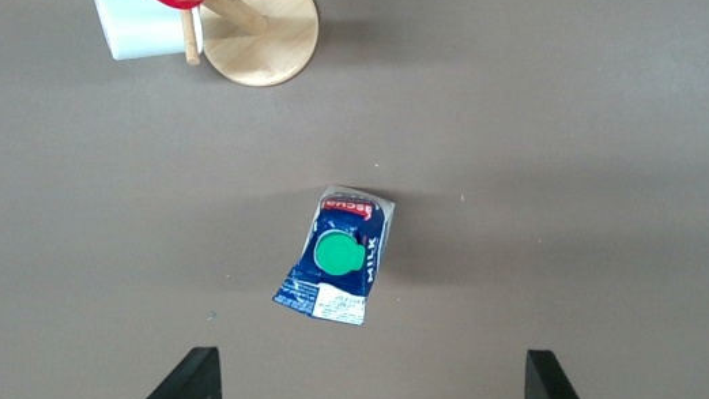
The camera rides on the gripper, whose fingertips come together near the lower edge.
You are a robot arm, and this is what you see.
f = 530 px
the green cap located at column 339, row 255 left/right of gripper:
left
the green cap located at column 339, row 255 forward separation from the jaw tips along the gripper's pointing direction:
22 cm
